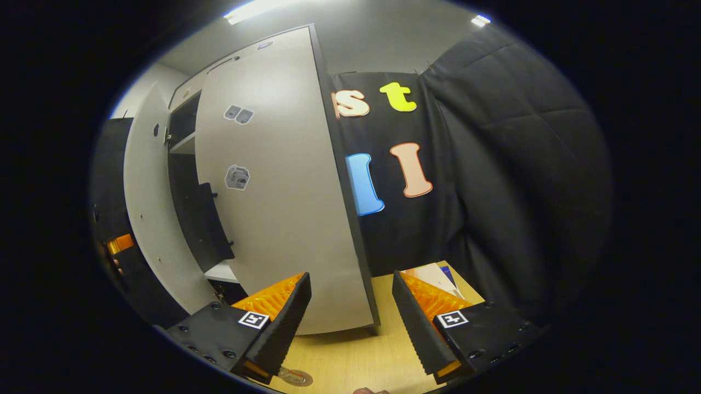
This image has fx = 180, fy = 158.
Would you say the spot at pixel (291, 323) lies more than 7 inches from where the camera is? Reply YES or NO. NO.
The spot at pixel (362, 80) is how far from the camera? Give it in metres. I'd say 0.835 metres.
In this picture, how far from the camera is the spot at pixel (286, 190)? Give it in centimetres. 26.8 centimetres, roughly.
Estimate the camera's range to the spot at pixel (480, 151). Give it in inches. Roughly 24.6 inches from the viewpoint.
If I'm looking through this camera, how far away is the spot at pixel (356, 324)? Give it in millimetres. Roughly 345 millimetres.
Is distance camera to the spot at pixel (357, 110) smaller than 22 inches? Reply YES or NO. NO.
